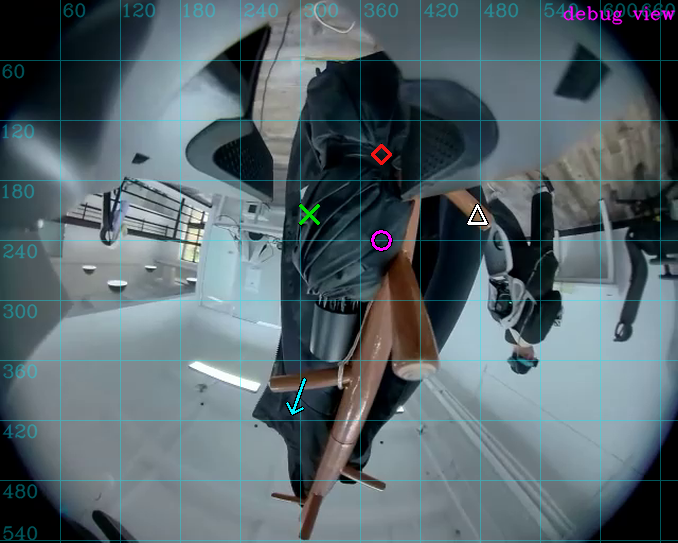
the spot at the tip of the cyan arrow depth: 8in
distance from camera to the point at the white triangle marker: 5in
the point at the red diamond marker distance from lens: 4in
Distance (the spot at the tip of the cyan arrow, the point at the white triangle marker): 14in
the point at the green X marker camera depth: 4in
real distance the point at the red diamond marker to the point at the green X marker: 3in
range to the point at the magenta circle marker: 4in
